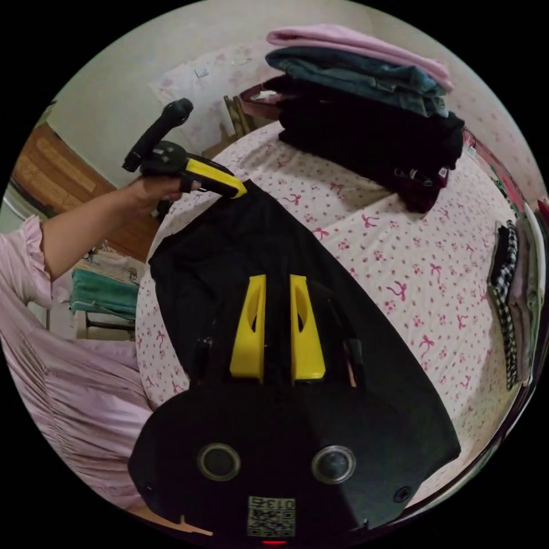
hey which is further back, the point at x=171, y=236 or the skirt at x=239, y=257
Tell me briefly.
The point at x=171, y=236 lies farther out.
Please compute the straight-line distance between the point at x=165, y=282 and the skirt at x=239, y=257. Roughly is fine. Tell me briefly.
Roughly 178 mm in a straight line.
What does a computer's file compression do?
It makes files take up less storage space by encoding their data more efficiently.
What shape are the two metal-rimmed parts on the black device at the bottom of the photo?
Round
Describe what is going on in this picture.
A person in a pale pink outfit is holding a black and yellow gripper at the edge of a dark garment spread over a surface with a pink bow pattern. A stack of folded clothes sits toward the back, and more folded items lie along the right side. Another gripper with yellow jaws is in the foreground.
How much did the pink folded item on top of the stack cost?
I can't tell its price from the photo.
